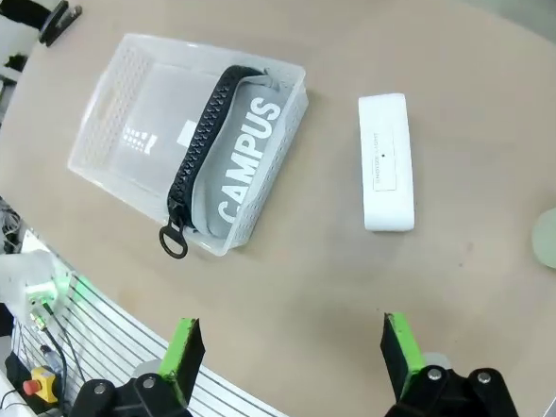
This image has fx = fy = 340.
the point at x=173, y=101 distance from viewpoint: 46.7 centimetres
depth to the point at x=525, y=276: 31.2 centimetres
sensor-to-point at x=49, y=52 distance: 60.2 centimetres
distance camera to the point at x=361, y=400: 35.4 centimetres
